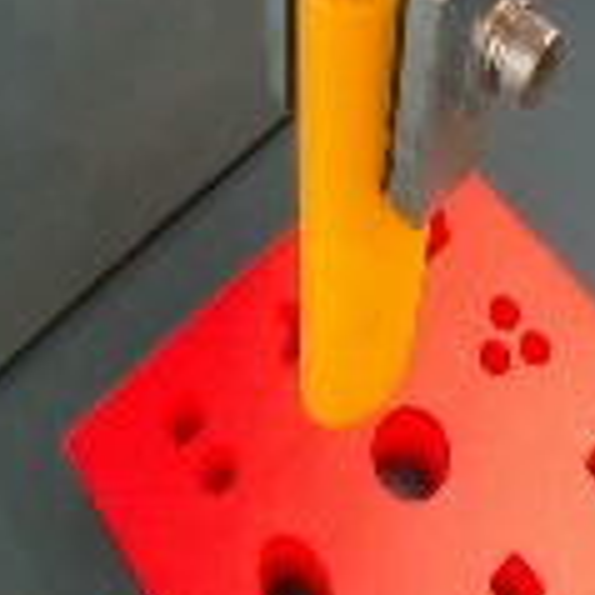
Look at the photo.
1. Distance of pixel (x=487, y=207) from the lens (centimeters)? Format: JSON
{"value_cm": 41.0}
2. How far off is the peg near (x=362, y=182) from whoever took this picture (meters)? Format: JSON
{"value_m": 0.141}
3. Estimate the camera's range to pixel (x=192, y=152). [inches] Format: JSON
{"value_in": 18.3}
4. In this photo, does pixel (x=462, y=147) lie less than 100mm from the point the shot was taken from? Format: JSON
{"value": false}
